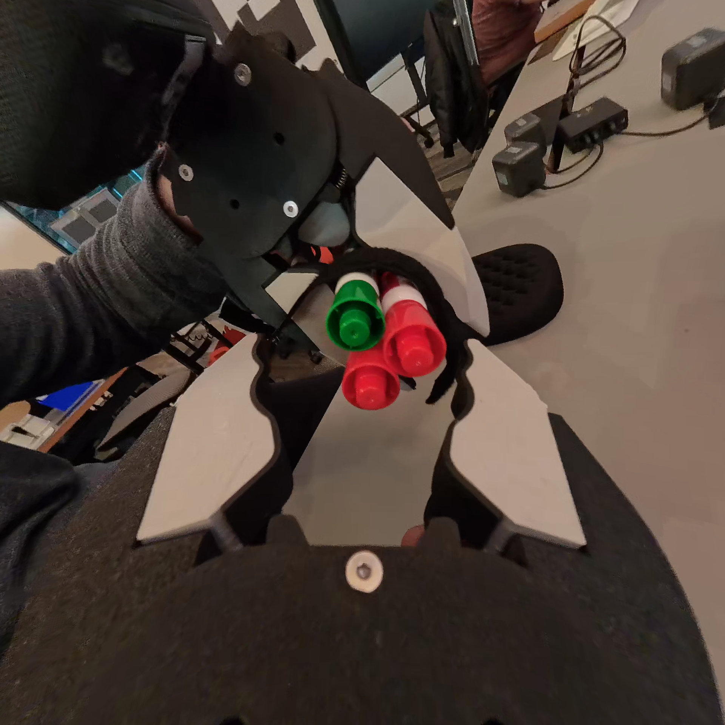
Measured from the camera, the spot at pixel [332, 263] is 0.12 m away.
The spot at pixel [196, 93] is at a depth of 0.10 m.
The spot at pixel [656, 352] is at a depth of 0.19 m.
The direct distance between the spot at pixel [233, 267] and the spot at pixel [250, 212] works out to 0.03 m.
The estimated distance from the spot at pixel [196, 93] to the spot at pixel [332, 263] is 0.07 m.
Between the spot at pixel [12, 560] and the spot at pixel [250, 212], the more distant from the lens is the spot at pixel [12, 560].
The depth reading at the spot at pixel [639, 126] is 0.44 m.
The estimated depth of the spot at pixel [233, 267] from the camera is 0.14 m.
